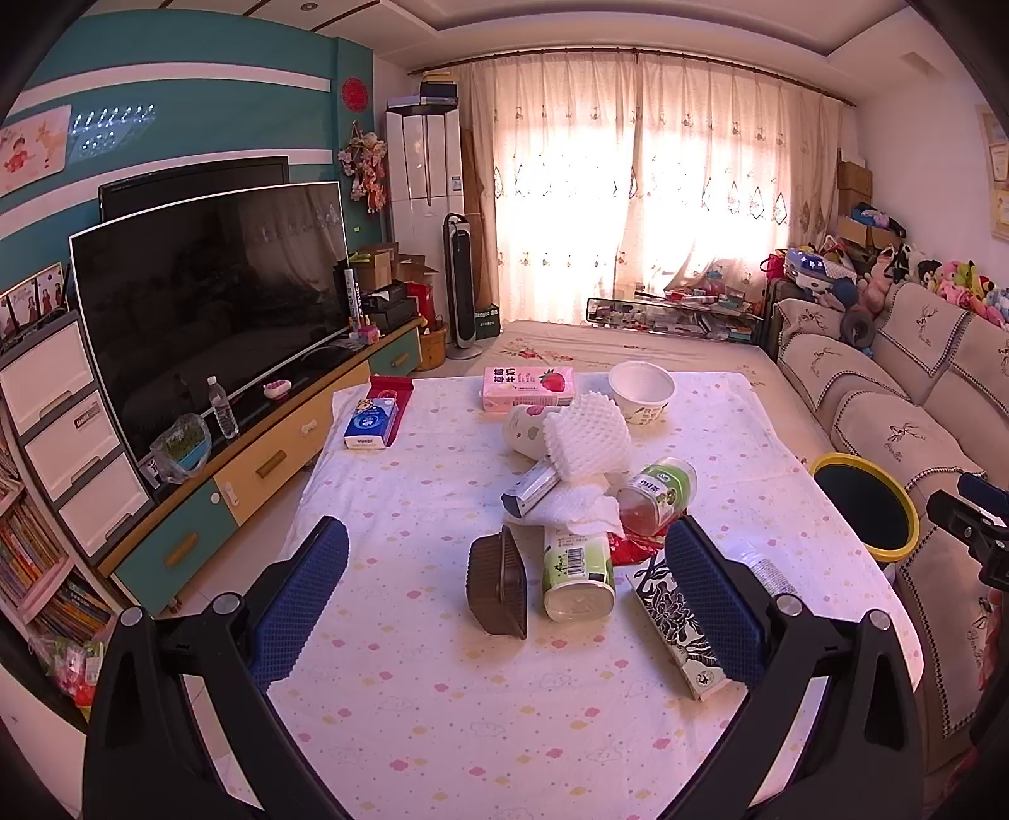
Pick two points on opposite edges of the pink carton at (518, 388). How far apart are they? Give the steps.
Actual size ~ 12.0 cm
Edges: (482, 389), (573, 387)
Apparent size = sqrt((573 - 482)**2 + (389 - 387)**2) = 91 px
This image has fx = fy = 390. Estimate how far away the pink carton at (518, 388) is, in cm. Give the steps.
Distance from the camera = focal length * actual size / apparent size = 390 * 12.0 / 91 = 51.4 cm
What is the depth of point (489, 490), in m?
0.401
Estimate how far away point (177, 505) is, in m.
0.879
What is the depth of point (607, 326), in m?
2.594
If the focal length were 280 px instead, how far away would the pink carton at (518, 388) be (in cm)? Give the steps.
Distance from the camera = focal length * actual size / apparent size = 280 * 12.0 / 91 = 36.9 cm
